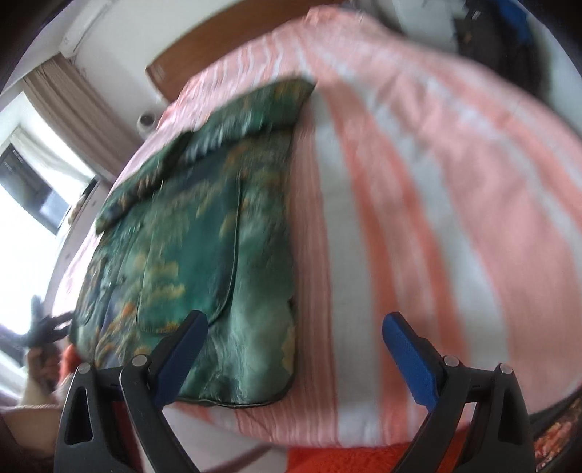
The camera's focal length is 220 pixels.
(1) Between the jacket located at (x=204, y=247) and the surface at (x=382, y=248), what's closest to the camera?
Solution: the surface at (x=382, y=248)
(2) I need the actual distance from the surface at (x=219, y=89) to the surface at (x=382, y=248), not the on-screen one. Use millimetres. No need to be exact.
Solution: approx. 1109 mm
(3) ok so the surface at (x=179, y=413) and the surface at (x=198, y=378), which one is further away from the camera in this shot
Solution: the surface at (x=179, y=413)
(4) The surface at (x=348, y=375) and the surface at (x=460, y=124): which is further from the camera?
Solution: the surface at (x=460, y=124)
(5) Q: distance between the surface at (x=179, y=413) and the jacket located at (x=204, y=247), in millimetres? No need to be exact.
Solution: approx. 157 mm
